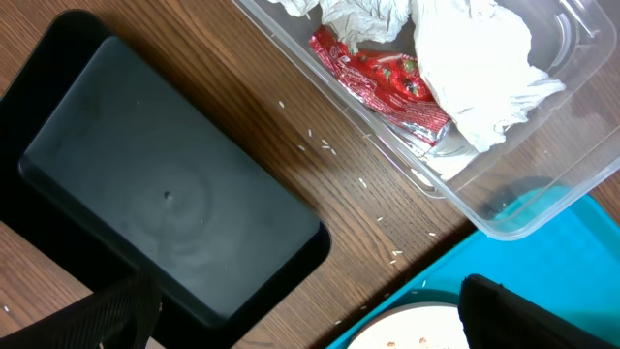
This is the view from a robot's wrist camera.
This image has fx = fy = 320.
Operator: Given the black tray near (100, 263), is the red wrapper left or right of it in the image?
Robot: right
Operator: Down or up in the picture: which way must the red wrapper go to end up at the black tray near (100, 263)?
Robot: down
Operator: With a forward move of 300 millimetres, do the fingertips end up beyond where they'd be level with the red wrapper? Answer yes or no.
Robot: yes
